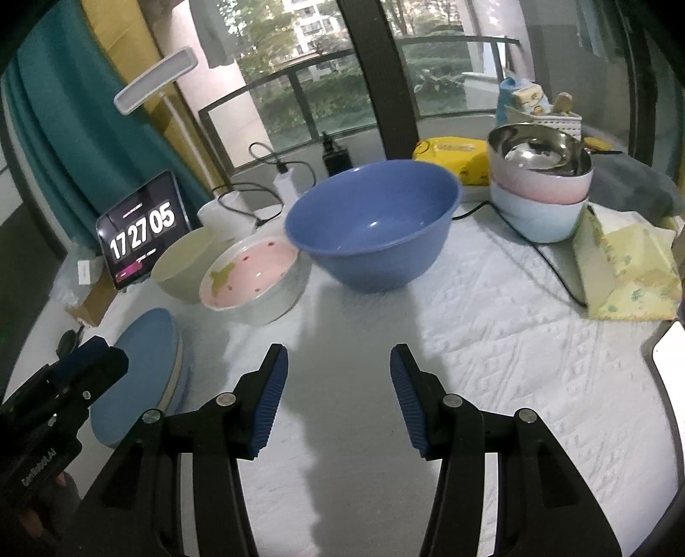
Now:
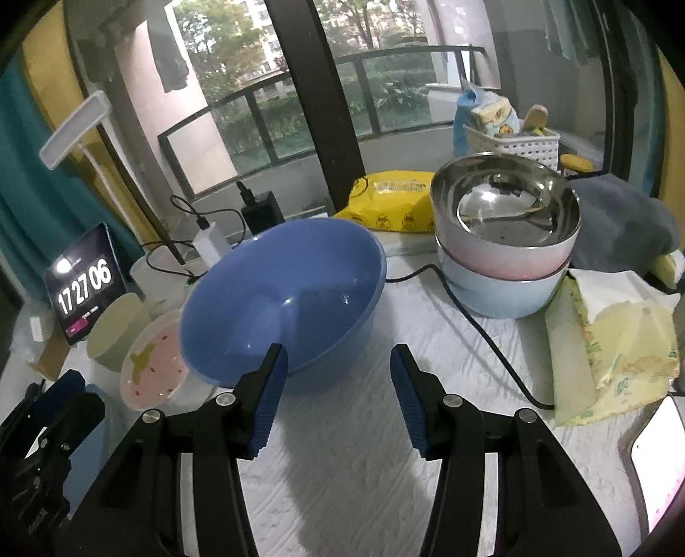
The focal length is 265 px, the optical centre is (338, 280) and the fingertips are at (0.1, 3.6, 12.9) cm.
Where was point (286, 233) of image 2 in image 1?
[371, 169]
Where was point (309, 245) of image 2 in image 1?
[393, 179]
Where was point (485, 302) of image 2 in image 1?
[527, 227]
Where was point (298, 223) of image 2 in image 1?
[381, 163]
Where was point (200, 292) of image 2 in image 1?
[295, 214]
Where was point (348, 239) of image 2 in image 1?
[425, 175]
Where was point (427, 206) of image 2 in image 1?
[479, 162]
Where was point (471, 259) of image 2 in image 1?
[518, 185]
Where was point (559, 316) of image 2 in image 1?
[583, 238]
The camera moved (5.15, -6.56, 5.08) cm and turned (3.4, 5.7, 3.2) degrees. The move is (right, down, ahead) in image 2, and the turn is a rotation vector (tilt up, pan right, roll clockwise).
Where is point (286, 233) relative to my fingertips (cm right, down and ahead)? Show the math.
In image 1: (371, 169)
Lens distortion: too large to triangulate
Depth by eye ~ 24.1 cm
Right of the camera ~ -4.9 cm
Down from the camera ~ -4.4 cm
Offset = (right, down, depth) - fingertips = (-4.9, -4.4, 24.1) - (0.1, 3.6, 12.9) = (-5.0, -8.0, 11.2) cm
Is that point where the fingertips would close? no
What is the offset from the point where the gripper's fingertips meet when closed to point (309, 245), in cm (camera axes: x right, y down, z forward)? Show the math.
In image 1: (393, 179)
Lens distortion: small
Corrected for the turn = (393, 179) rotated by (-3.4, -5.7, -3.2) degrees = (360, 196)
Shift in x = 360 - 309 = 51 px
Pixels from centre = 360 - 338 = 22 px
Depth = (focal length * move right - pixels from centre * move ahead) / shift = (265 * 5.15 - 22 * 5.08) / 51 = (1364.75 - 111.76) / 51 = 1252.99 / 51 = 24.6 cm
Right of the camera = (x - centre x) * depth / focal length = (309 - 338) * 24.6 / 265 = -2.7 cm
Down from the camera = (y - centre y) * depth / focal length = (245 - 280) * 24.6 / 265 = -3.2 cm
Offset = (right, down, depth) - fingertips = (-2.7, -3.2, 24.6) - (0.1, 3.6, 12.9) = (-2.8, -6.8, 11.7) cm
Is that point where the fingertips would close? no
